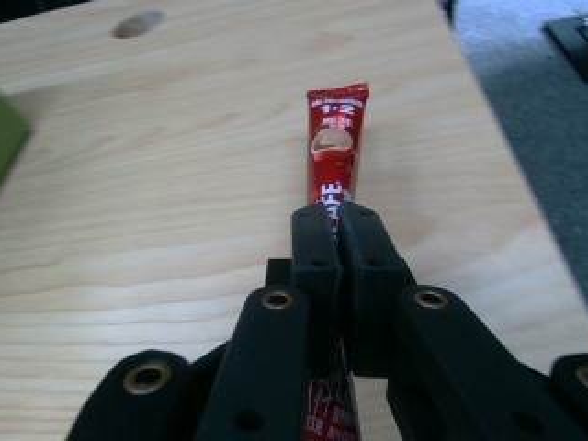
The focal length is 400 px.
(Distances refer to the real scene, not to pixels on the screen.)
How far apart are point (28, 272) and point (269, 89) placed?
173 mm

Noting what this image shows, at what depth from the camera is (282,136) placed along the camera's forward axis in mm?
226

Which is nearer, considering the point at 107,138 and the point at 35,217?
the point at 35,217

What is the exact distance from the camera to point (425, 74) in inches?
9.18

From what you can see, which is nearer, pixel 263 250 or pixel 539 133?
pixel 263 250

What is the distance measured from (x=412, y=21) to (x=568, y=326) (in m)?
0.220

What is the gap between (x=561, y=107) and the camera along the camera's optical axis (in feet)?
3.455

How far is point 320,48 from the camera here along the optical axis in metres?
0.273

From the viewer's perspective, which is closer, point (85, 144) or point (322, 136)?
point (322, 136)

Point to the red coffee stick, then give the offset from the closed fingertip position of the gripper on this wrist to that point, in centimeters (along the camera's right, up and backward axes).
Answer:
[335,146], offset (0.7, 3.4, -3.8)

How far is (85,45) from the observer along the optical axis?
36.5cm

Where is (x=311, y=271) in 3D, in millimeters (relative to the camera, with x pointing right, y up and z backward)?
(3, -10, -77)

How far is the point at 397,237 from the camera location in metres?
0.172

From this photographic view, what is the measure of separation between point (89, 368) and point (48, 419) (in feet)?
0.073

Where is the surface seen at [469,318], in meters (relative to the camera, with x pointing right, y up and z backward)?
(0.029, -0.016, -0.067)

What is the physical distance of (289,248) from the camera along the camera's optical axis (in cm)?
17.9

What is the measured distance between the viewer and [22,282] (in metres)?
0.200
